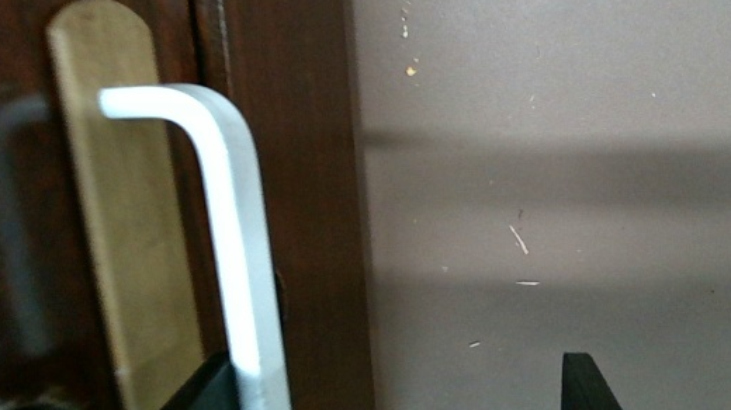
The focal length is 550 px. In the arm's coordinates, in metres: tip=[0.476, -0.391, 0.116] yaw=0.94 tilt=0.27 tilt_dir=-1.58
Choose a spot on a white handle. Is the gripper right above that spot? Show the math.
White handle: at (212, 122)
Going straight down, the gripper lands at: (469, 224)
Offset right in the image ≈ -0.033 m
Offset up in the image ≈ 0.080 m
Image right, in the arm's axes = (cos(yaw), sin(yaw)) = (cos(0.94), sin(0.94)) = (0.590, 0.808)
Image up, in the arm's axes = (-sin(yaw), cos(yaw)) = (-0.808, 0.590)
Move = offset right × image right + offset up × image up = -0.033 × (0.590, 0.808) + 0.080 × (-0.808, 0.590) = (-0.084, 0.021) m
New position = tip + move = (0.476, -0.391) + (-0.084, 0.021) = (0.392, -0.370) m
Length of the move = √((-0.084)² + 0.021²) = 0.087 m
Lined up (within 0.02 m)? 0.087 ≥ 0.02, so no
